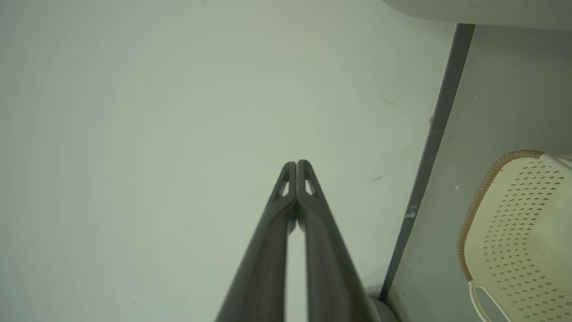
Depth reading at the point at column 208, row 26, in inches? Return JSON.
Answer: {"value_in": 16.7}
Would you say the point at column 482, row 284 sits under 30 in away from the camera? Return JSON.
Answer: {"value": true}
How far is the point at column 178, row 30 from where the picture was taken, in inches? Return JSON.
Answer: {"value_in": 16.6}
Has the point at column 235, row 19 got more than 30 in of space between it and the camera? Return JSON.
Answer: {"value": false}
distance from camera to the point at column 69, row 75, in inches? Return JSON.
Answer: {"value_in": 17.2}
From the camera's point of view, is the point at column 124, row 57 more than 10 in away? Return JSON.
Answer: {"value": true}
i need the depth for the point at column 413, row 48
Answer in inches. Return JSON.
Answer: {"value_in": 19.1}
